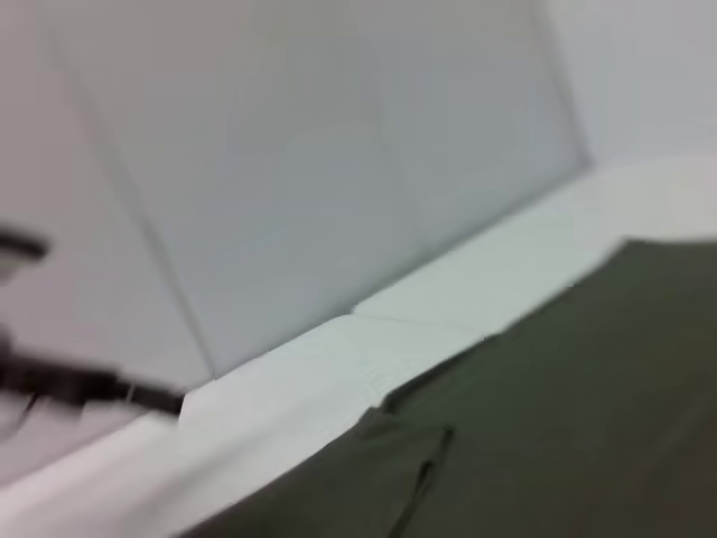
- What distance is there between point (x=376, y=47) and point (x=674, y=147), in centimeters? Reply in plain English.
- As the crow flies, point (x=376, y=47) to point (x=674, y=147) is 51 cm.
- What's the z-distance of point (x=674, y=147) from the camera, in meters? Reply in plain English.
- Point (x=674, y=147) is at a depth of 1.10 m.
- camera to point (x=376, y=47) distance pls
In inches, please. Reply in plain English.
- The depth of point (x=376, y=47) is 40 in.
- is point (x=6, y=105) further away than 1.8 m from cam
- no
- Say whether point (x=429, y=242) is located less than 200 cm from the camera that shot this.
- yes
